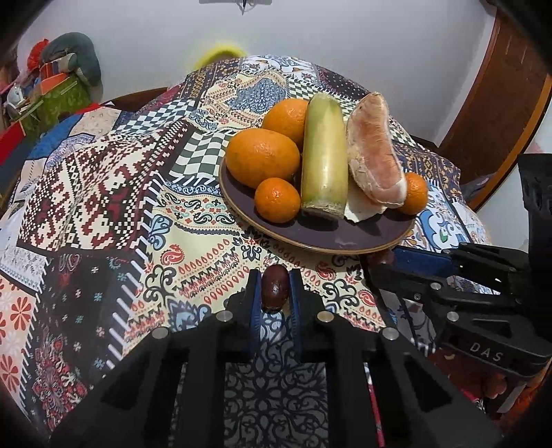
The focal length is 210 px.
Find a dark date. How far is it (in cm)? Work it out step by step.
Position in the image: (275, 282)
Endpoints: (275, 264), (275, 311)
Size in pixels = 311 - 264 = 47 px
Physical size ~ 3.0 cm
Depth = focal length * physical size / size in pixels = 210 * 3.0 / 47 = 13.4 cm
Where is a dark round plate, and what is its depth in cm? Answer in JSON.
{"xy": [344, 237], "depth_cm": 15.0}
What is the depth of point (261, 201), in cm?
14.2
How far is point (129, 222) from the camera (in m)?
0.134
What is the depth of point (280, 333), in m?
0.116
